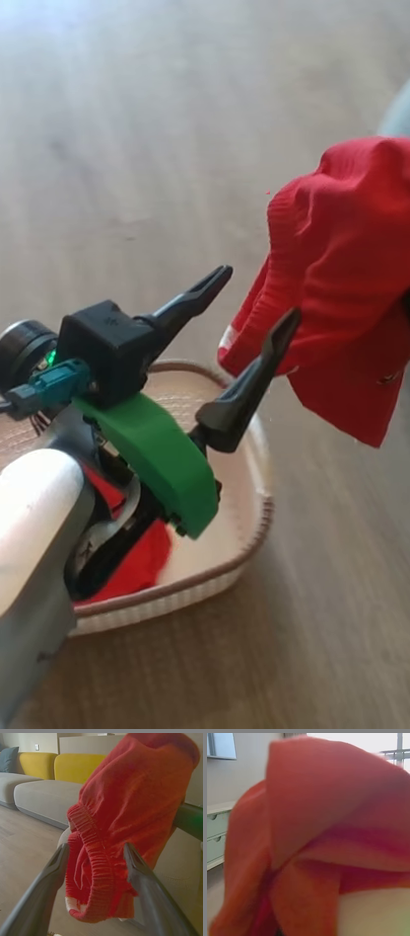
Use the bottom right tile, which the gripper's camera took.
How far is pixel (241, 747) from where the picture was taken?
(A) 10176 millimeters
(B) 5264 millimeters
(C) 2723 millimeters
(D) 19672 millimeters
C
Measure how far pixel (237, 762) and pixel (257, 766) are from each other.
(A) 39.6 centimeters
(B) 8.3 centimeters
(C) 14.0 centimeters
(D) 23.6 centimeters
A
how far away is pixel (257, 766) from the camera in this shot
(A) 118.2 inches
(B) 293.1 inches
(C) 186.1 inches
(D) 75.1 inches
A
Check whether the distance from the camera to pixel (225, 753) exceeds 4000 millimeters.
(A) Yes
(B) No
B
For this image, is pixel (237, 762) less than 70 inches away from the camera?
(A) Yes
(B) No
B
